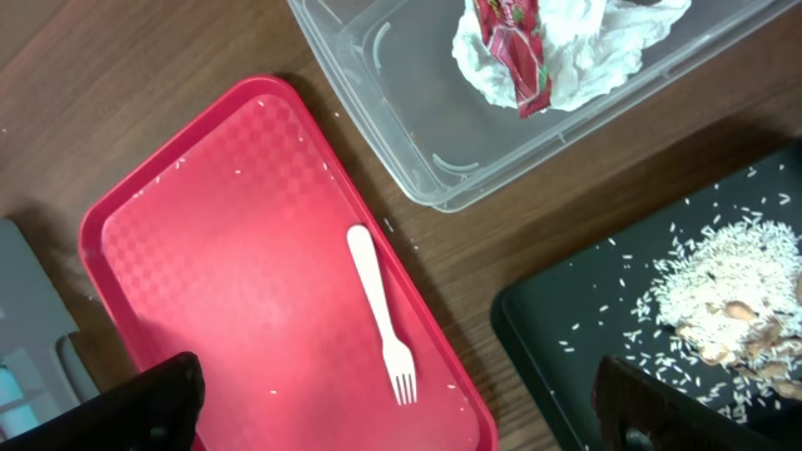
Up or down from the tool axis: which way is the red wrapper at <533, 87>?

up

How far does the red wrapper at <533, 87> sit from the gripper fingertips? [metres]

approx. 0.254 metres

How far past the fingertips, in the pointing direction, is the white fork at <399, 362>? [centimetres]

approx. 20.3 centimetres

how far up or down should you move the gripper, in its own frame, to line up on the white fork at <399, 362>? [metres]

down by 0.188 metres

